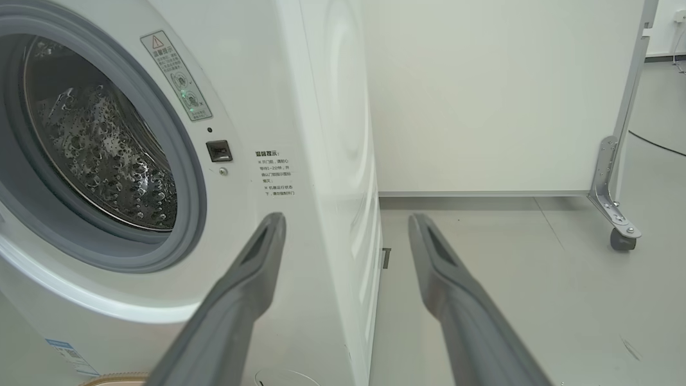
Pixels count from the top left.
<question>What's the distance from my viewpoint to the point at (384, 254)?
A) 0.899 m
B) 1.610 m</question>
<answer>A) 0.899 m</answer>
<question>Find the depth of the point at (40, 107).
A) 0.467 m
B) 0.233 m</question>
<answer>A) 0.467 m</answer>
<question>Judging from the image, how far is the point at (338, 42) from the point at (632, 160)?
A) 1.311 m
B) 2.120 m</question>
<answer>A) 1.311 m</answer>
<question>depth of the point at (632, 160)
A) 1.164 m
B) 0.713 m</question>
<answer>A) 1.164 m</answer>
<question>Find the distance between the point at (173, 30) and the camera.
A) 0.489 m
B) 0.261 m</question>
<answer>B) 0.261 m</answer>
